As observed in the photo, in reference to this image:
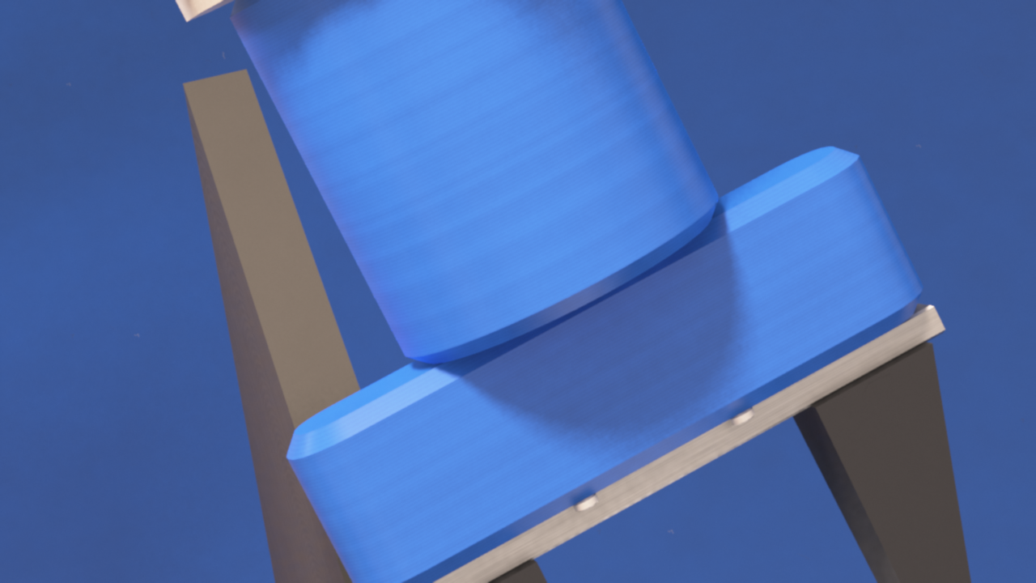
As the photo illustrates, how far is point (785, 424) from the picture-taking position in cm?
211.6

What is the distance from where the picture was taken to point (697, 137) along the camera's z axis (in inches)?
93.61

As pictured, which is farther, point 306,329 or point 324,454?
point 306,329

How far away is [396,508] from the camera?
0.478 meters

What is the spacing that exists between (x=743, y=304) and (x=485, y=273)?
54 millimetres

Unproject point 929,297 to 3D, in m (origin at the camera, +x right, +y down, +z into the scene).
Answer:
(0.348, 0.005, 2.212)

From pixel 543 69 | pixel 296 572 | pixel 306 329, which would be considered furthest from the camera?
pixel 296 572

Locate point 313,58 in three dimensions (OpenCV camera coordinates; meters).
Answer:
(-0.036, -0.041, 0.464)

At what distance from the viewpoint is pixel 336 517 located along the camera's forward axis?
481mm

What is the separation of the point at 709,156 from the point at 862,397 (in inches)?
73.57

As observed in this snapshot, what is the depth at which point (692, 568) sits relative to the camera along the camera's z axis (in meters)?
2.012

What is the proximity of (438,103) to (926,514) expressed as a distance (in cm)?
12.7

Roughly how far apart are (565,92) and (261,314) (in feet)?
0.915

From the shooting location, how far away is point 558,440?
0.483 metres

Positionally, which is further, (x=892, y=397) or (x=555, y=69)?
(x=892, y=397)

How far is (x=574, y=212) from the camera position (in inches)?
18.18

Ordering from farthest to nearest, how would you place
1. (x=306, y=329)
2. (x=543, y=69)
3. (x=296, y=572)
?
1. (x=296, y=572)
2. (x=306, y=329)
3. (x=543, y=69)

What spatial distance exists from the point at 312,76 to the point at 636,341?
7.8 cm

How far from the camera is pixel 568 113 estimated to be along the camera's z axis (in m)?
0.462

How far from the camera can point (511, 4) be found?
459 mm

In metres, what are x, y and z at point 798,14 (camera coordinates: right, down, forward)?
(0.268, -0.265, 2.499)

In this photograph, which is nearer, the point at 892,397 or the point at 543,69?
the point at 543,69

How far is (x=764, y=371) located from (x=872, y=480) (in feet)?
0.103
